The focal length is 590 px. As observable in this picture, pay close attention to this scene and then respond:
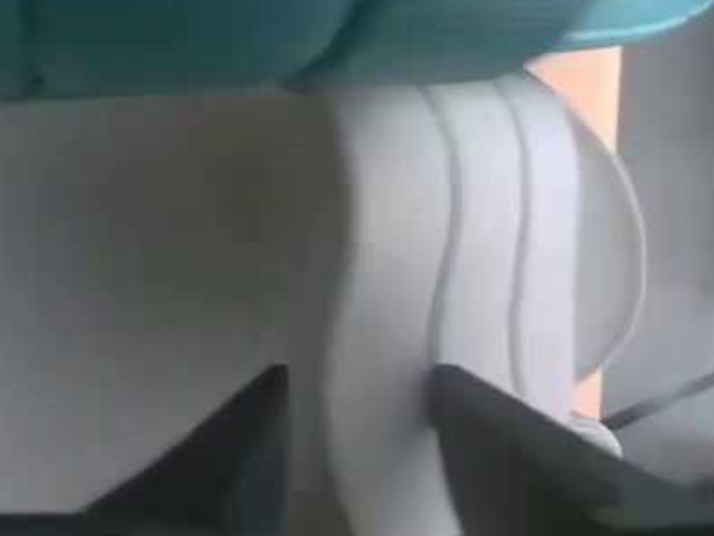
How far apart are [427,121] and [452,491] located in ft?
0.204

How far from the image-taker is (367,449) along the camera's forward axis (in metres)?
0.100

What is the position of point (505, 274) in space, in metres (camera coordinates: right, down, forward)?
(0.027, 0.001, 0.112)

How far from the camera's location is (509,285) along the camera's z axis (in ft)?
0.370

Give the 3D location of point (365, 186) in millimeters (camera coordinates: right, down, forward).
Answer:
(1, -13, 97)

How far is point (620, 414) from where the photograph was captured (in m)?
2.175

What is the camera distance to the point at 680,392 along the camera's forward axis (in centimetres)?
238.9

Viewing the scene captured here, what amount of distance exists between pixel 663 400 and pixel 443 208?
8.408 ft

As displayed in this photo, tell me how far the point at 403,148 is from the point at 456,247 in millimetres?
20

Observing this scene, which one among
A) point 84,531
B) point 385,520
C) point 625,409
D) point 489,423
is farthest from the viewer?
point 625,409

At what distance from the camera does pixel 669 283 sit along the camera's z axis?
2171mm

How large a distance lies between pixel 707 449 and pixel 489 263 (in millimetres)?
3046

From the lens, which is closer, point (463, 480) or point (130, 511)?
point (130, 511)

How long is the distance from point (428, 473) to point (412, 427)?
0.010m

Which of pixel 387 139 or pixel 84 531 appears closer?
pixel 84 531

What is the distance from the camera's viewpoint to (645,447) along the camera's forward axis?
91.65 inches

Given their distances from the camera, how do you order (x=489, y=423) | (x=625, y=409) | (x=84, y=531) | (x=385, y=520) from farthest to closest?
1. (x=625, y=409)
2. (x=385, y=520)
3. (x=489, y=423)
4. (x=84, y=531)

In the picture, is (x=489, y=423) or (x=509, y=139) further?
(x=509, y=139)

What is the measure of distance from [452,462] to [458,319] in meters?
0.025

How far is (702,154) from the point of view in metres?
2.096

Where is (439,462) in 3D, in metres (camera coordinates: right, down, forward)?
(0.015, 0.036, 0.109)

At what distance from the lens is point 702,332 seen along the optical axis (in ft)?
7.826

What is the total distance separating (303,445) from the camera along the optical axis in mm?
100
